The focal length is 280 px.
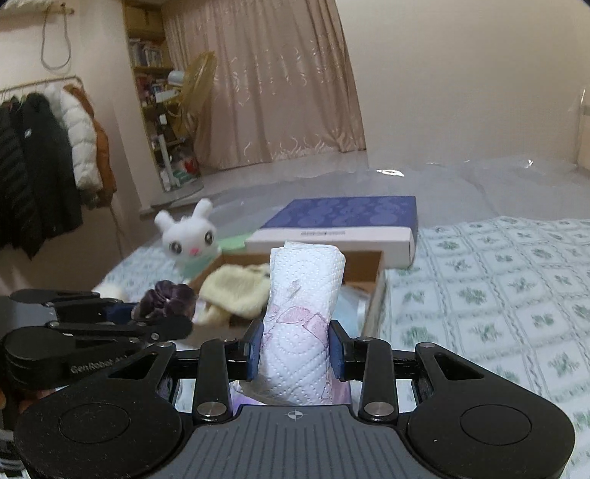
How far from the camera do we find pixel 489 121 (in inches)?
40.69

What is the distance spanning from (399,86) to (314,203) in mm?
792

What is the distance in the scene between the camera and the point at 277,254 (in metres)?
0.168

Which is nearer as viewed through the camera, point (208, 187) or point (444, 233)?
point (444, 233)

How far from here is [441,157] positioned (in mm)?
1181

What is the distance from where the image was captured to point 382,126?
47.34 inches

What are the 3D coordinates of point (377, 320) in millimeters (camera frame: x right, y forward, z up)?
(115, 378, -112)

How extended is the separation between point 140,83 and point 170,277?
1906 mm

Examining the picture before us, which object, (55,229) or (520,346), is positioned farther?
(55,229)

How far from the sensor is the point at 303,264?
15.9 centimetres

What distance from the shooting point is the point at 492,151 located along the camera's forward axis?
108.6 cm

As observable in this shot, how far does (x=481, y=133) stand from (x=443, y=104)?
231 mm

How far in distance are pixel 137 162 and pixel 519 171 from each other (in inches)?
85.36

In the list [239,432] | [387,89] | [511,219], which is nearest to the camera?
[239,432]

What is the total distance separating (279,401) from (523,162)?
138.0cm

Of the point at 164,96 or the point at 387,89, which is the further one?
the point at 164,96

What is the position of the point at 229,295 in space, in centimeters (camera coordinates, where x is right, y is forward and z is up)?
(-10.3, 43.8, -8.9)

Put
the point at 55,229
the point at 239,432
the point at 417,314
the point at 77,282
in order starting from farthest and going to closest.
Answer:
the point at 77,282 → the point at 55,229 → the point at 417,314 → the point at 239,432

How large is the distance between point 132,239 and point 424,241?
1.776m

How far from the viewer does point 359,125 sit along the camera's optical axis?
5.982 ft

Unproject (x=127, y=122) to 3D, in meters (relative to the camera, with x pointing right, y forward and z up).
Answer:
(-1.128, 1.583, 0.816)

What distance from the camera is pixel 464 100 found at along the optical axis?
1033mm

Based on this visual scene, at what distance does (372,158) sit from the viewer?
128.2 cm
